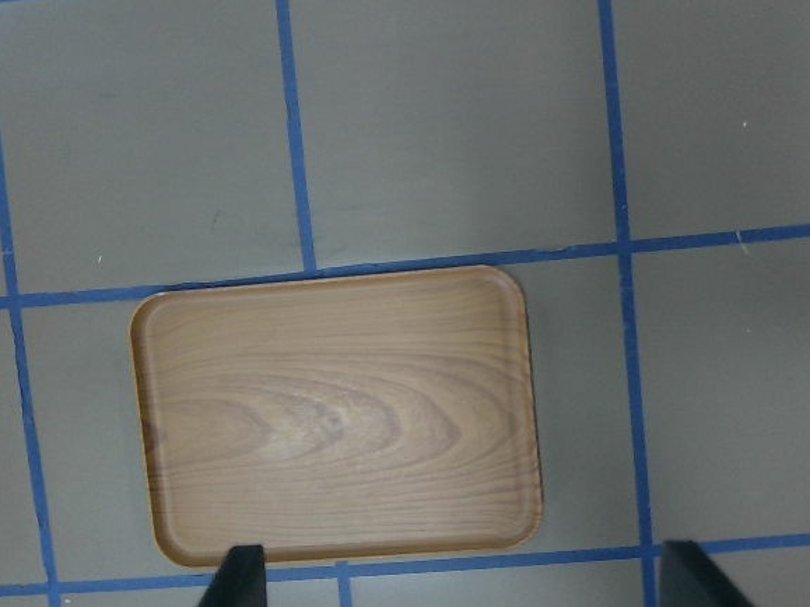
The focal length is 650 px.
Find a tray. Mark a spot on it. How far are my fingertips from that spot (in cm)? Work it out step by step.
Where the fingertips would meet: pixel (458, 559), depth ≈ 16.0 cm
Tray: pixel (343, 416), depth ≈ 51.6 cm
Ahead = object depth − fingertip depth = 51.6 − 16.0 = 35.6 cm
Right of the fingertips ≈ -6.4 cm
Down from the fingertips ≈ 1.3 cm
Total distance = √(ahead² + right² + down²) = √(35.6² + (-6.4)² + 1.3²) = 36.2 cm
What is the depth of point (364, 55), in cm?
49.8
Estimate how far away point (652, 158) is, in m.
0.493
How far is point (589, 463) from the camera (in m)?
0.511
